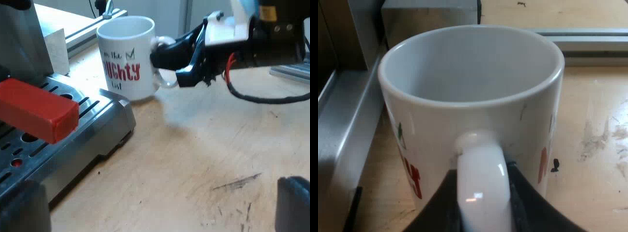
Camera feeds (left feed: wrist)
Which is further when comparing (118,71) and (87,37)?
(87,37)

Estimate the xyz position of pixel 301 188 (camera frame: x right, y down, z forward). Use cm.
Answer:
(4.2, 2.1, 10.2)

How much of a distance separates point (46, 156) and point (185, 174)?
0.16m

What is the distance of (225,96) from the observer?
552 mm

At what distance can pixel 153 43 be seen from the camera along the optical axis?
472 millimetres

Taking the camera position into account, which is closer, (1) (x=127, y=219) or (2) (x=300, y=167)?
(1) (x=127, y=219)

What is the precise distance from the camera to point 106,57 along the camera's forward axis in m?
0.48

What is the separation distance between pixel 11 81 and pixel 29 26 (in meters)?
0.26

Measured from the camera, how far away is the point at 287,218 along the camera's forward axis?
4.27 inches

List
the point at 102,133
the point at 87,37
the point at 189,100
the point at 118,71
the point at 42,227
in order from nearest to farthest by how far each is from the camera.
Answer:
the point at 42,227
the point at 102,133
the point at 118,71
the point at 189,100
the point at 87,37

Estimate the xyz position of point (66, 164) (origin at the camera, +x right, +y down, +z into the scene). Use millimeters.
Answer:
(-89, 49, 354)

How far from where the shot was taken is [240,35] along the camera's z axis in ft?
1.25

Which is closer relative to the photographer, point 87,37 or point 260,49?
point 260,49

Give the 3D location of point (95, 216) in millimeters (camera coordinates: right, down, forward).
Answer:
(-60, 103, 357)

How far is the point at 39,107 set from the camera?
0.574 feet

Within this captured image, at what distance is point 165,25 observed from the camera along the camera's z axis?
5.121 feet

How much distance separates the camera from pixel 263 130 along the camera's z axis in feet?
1.59

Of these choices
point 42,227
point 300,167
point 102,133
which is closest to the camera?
point 42,227

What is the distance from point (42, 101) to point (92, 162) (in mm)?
251

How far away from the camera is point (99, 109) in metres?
0.41

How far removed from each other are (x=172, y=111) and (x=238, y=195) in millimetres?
174

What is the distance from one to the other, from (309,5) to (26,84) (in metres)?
0.27

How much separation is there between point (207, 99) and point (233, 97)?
4.2 centimetres
